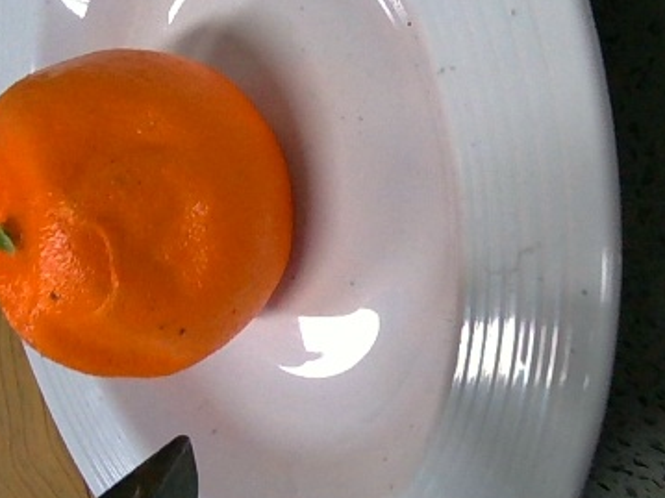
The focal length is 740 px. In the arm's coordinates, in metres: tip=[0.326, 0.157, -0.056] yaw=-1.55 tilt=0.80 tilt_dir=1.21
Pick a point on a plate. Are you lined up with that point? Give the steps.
Plate: pixel (395, 430)
Going straight down, the gripper lands at: (540, 424)
Error right in the picture ≈ -0.047 m
Error up in the picture ≈ -0.022 m
Picture right, in the arm's axes = (cos(yaw), sin(yaw)) = (cos(-1.55), sin(-1.55)) = (0.021, -1.000)
Picture up, in the arm's axes = (-sin(yaw), cos(yaw)) = (1.000, 0.021)
Move = error right · picture right + error up · picture up = -0.047 · (0.021, -1.000) + (-0.022) · (1.000, 0.021) = (-0.023, 0.047) m
Target = tip + move = (0.326, 0.157) + (-0.023, 0.047) = (0.303, 0.204) m
Distance to move = √((-0.023)² + 0.047²) = 0.052 m
Lined up (within 0.02 m)? 0.052 ≥ 0.02, so no
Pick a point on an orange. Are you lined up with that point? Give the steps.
Orange: pixel (128, 180)
Going straight down, the gripper lands at: (540, 424)
Error right in the picture ≈ -0.081 m
Error up in the picture ≈ 0.032 m
Picture right, in the arm's axes = (cos(yaw), sin(yaw)) = (cos(-1.55), sin(-1.55)) = (0.021, -1.000)
Picture up, in the arm's axes = (-sin(yaw), cos(yaw)) = (1.000, 0.021)
Move = error right · picture right + error up · picture up = -0.081 · (0.021, -1.000) + 0.032 · (1.000, 0.021) = (0.030, 0.082) m
Target = tip + move = (0.326, 0.157) + (0.030, 0.082) = (0.356, 0.239) m
Distance to move = √(0.030² + 0.082²) = 0.087 m
Lined up (within 0.02 m)? 0.087 ≥ 0.02, so no
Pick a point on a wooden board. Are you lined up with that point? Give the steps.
Wooden board: pixel (4, 484)
Going straight down, the gripper lands at: (540, 424)
Error right in the picture ≈ -0.331 m
Error up in the picture ≈ -0.147 m
Picture right, in the arm's axes = (cos(yaw), sin(yaw)) = (cos(-1.55), sin(-1.55)) = (0.021, -1.000)
Picture up, in the arm's axes = (-sin(yaw), cos(yaw)) = (1.000, 0.021)
Move = error right · picture right + error up · picture up = -0.331 · (0.021, -1.000) + (-0.147) · (1.000, 0.021) = (-0.154, 0.328) m
Target = tip + move = (0.326, 0.157) + (-0.154, 0.328) = (0.172, 0.485) m
Distance to move = √((-0.154)² + 0.328²) = 0.362 m
Lined up (within 0.02 m)? 0.362 ≥ 0.02, so no
